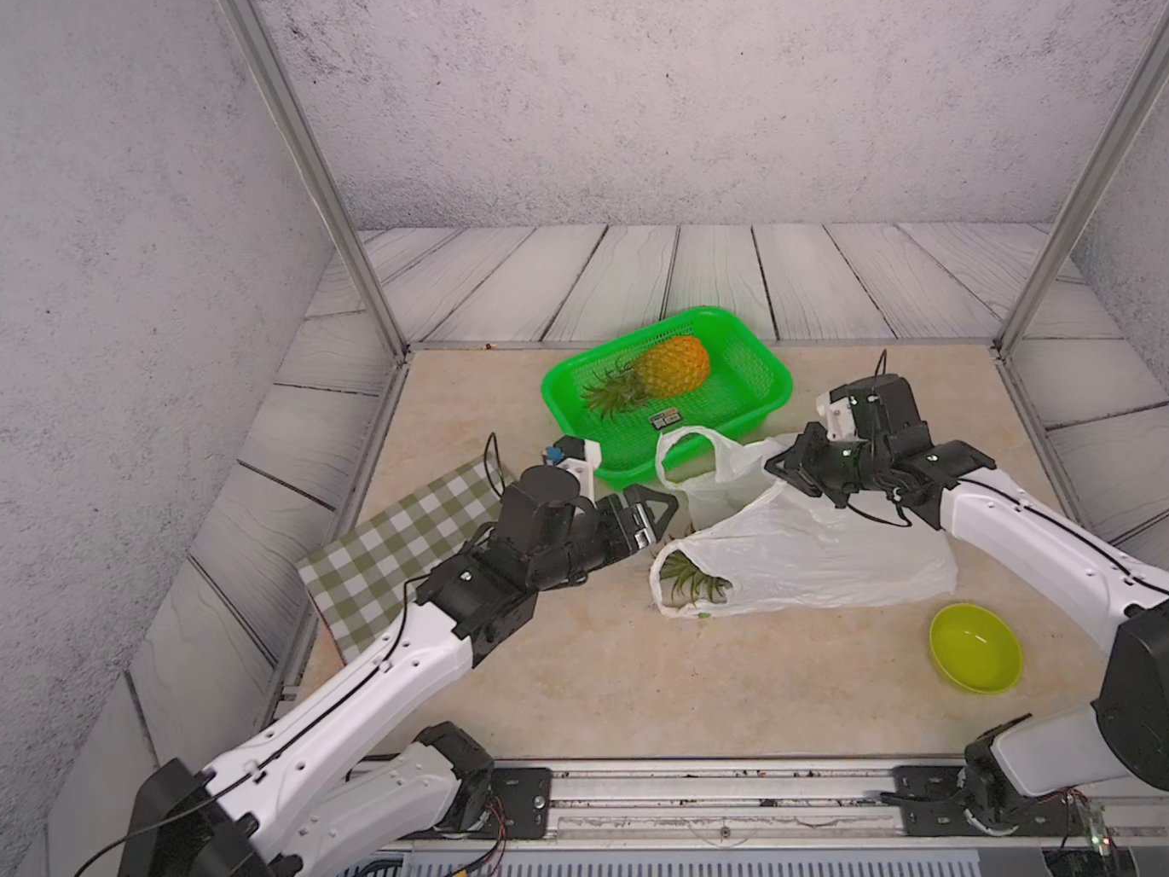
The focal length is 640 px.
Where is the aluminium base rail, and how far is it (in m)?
(595, 804), 0.759 m
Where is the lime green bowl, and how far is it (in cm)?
(975, 649), 85.4 cm
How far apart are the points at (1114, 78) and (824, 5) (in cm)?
43.4
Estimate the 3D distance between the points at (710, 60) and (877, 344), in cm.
62.9
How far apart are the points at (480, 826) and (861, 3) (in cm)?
109.3
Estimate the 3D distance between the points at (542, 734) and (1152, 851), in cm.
71.0
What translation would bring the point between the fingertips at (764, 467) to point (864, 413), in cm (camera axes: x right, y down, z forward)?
8.1, -7.6, -16.4
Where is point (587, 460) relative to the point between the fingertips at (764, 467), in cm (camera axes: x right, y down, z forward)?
-21.6, -2.3, -12.9
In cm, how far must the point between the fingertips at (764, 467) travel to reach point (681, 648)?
27.1
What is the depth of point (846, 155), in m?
0.990
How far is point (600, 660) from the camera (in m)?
0.861
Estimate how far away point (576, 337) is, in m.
1.264
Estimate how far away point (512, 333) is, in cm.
126.8
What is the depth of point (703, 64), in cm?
89.0
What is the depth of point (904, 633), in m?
0.879
